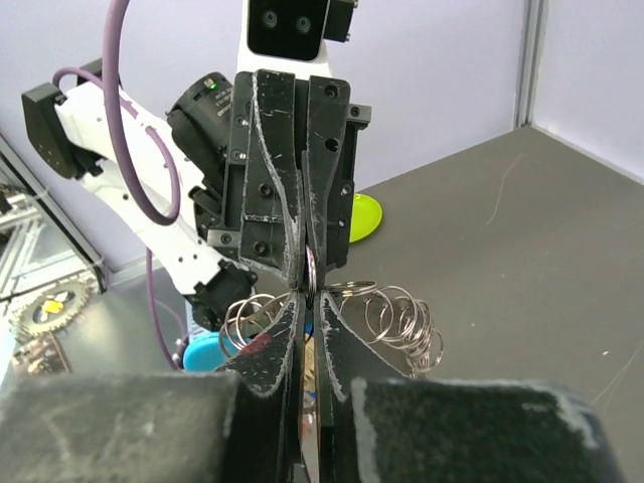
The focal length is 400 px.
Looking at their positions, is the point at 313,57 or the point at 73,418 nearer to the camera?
the point at 73,418

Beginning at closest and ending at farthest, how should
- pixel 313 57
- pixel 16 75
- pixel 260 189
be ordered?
pixel 260 189, pixel 313 57, pixel 16 75

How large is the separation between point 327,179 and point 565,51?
2.776ft

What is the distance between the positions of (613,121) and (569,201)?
0.190 m

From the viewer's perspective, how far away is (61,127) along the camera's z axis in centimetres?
39.6

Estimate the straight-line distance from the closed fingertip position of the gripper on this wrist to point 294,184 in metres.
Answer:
0.050

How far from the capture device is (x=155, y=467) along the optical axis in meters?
0.029

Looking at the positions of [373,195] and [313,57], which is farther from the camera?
[373,195]

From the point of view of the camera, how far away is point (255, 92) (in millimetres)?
192

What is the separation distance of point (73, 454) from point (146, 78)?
0.745m

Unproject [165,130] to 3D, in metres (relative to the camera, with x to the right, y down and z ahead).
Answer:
(-0.150, -0.110, 0.377)

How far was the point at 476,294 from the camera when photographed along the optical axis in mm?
603

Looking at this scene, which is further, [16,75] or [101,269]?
[101,269]

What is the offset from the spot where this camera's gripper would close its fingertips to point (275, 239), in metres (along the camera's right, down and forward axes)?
(-0.020, -0.023, 0.049)

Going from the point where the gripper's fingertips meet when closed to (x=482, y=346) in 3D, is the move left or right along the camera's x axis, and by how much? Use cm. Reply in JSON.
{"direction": "right", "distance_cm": 22.4}

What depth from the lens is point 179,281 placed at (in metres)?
0.517

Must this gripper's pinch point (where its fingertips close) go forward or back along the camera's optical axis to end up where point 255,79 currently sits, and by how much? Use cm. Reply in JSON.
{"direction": "forward", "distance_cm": 4.6}

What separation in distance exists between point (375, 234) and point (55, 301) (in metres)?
0.670

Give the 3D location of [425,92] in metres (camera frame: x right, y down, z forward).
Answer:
(0.219, -0.324, 0.832)

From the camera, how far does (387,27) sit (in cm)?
73.1

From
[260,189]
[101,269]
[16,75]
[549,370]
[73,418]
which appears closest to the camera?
[73,418]

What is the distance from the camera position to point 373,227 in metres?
0.744

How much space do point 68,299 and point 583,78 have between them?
1.121 m

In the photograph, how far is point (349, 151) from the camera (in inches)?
9.18

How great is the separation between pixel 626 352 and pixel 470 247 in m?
0.261

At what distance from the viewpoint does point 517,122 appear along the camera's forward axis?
94.6 centimetres

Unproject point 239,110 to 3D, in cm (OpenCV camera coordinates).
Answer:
(-4.3, -7.1, 20.6)
